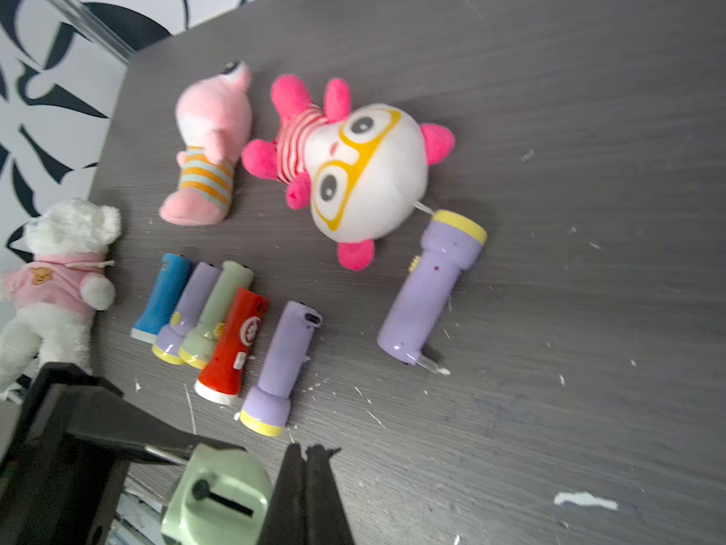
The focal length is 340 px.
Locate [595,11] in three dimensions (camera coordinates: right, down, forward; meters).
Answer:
(0.195, -0.209, 0.319)

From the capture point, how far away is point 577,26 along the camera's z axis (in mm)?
323

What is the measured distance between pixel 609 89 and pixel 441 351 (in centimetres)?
23.9

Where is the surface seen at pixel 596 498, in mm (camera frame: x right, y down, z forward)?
(149, 137, 245)

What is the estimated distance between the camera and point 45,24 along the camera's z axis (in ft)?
1.848

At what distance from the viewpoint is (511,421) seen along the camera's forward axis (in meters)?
0.271

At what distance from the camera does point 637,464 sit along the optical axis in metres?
0.242

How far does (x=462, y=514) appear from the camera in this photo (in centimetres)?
26.9

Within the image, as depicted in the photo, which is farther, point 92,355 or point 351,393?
point 92,355

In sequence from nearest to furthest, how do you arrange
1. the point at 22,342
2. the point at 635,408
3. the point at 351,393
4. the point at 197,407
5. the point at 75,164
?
the point at 635,408
the point at 351,393
the point at 197,407
the point at 22,342
the point at 75,164

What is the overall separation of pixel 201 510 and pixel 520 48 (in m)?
0.408

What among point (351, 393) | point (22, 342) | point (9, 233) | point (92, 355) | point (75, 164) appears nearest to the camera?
point (351, 393)

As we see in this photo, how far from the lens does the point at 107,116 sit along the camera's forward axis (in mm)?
675

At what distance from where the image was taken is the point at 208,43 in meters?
0.575

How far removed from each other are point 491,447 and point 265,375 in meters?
0.200

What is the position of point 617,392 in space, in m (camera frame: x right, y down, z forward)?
(0.167, 0.075, 0.254)

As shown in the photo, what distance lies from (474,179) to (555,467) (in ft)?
0.718

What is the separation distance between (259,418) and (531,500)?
0.221 meters

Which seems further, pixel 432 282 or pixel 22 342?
pixel 22 342

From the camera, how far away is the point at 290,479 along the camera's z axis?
0.077 metres

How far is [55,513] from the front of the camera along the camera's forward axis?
119 millimetres

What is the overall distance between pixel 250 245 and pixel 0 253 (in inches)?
21.26

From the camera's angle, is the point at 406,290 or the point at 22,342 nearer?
the point at 406,290
